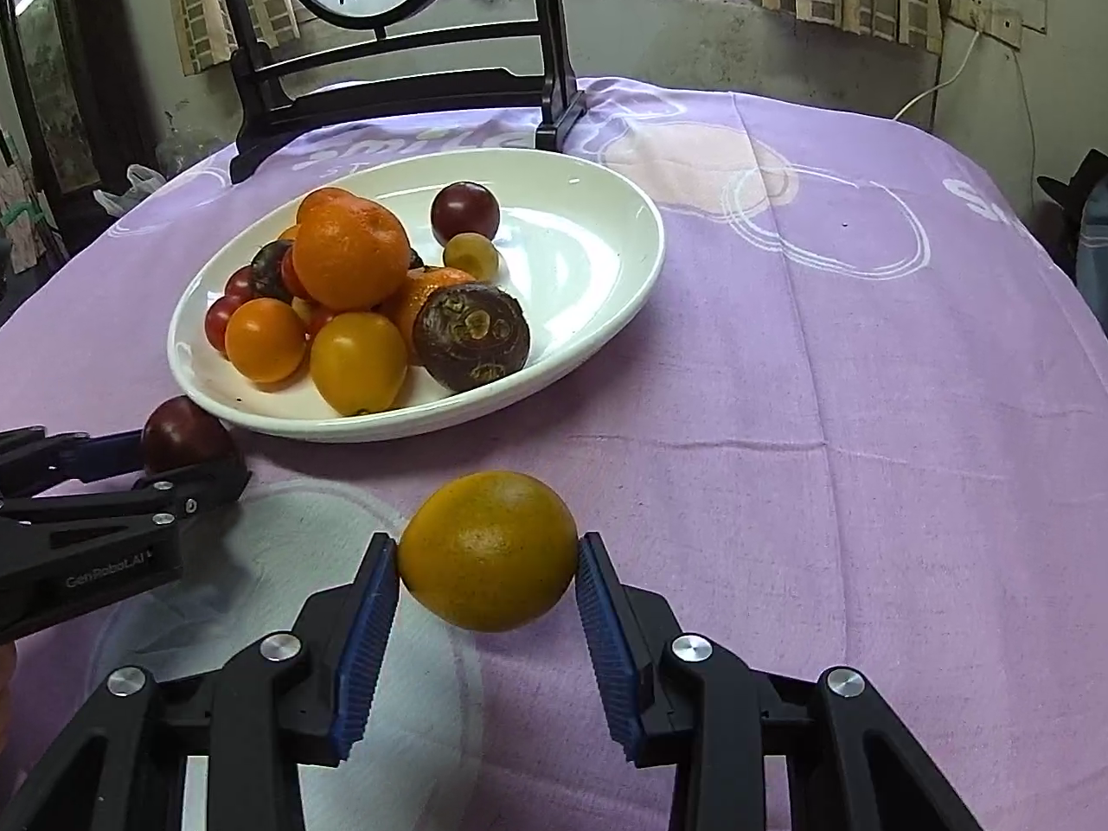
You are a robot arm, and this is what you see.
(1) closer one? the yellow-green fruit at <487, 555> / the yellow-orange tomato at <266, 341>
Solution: the yellow-green fruit
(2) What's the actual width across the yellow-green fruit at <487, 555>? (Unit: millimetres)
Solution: My estimate is 36 mm.
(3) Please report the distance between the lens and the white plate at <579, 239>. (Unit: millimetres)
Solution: The depth is 274 mm.
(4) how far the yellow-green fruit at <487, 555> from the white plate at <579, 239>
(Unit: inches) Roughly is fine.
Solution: roughly 8 in
